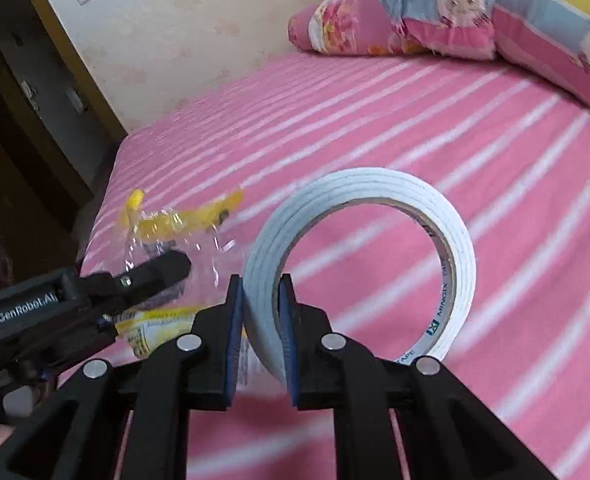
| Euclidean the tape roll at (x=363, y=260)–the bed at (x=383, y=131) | 22.1 centimeters |
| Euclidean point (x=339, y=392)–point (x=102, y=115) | 161.5 centimeters |
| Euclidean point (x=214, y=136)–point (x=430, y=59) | 51.6 centimeters |
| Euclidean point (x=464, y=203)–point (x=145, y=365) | 28.3 centimeters |
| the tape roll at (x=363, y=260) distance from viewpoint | 25.8 centimeters |
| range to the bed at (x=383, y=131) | 39.1 centimeters |
